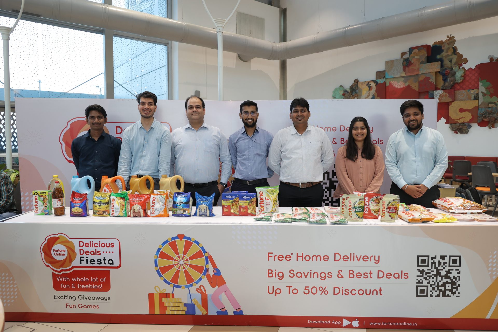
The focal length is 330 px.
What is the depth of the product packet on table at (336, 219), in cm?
224.2
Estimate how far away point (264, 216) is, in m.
2.295
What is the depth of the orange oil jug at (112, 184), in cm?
250.8
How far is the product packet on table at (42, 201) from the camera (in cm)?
247.5
